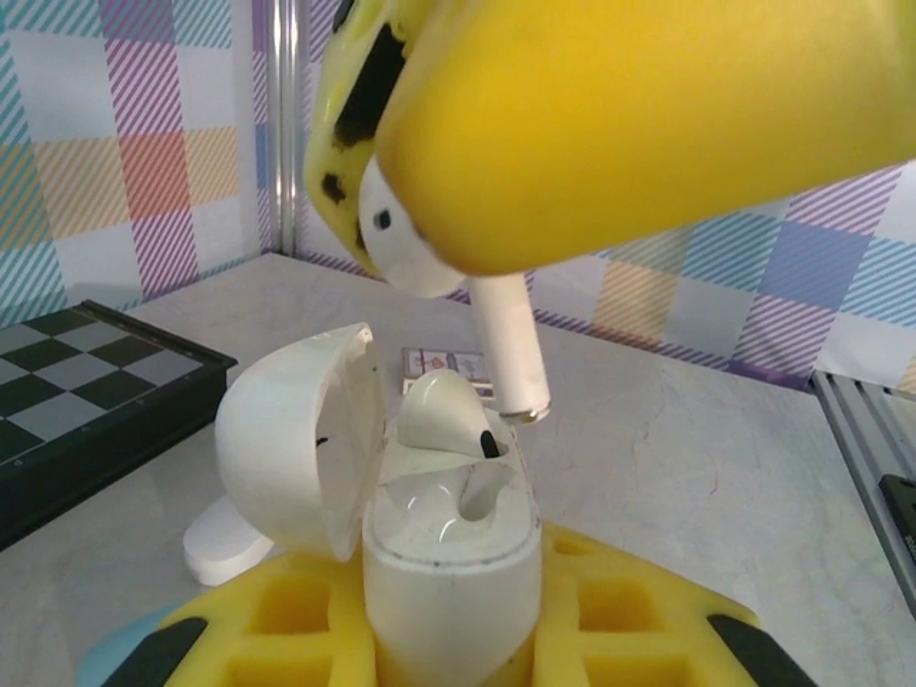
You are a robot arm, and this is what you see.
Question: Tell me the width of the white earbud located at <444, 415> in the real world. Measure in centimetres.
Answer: I'd estimate 1.2 cm.

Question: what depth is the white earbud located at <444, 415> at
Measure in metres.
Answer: It's 0.078 m away.

